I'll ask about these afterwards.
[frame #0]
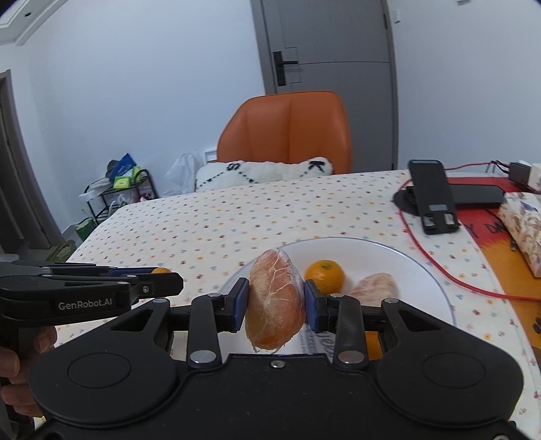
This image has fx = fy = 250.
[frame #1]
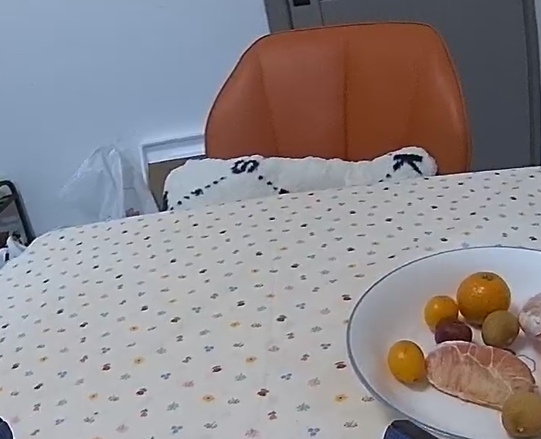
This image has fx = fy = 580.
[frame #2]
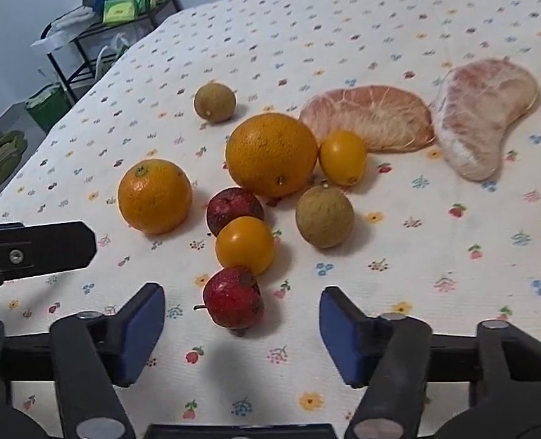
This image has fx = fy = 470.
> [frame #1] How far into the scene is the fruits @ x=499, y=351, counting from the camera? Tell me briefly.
About 33.1 cm.
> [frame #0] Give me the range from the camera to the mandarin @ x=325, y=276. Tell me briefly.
I'd estimate 22.8 cm.
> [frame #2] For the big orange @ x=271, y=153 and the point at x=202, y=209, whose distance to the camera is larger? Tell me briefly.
My answer is the point at x=202, y=209.
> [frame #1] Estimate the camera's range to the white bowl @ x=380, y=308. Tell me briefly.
39.0 cm from the camera.
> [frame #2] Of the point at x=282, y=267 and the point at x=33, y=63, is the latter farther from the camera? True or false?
True.
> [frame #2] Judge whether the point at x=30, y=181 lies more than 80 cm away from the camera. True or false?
False.
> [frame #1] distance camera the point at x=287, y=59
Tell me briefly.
The depth is 102.2 cm.
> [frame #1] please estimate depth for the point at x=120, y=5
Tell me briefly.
174.9 cm from the camera.
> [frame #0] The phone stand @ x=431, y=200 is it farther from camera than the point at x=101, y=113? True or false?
False.
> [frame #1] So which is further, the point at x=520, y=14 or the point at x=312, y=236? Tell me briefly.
I'd go with the point at x=520, y=14.
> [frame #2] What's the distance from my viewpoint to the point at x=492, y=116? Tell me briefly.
Roughly 21.1 cm.
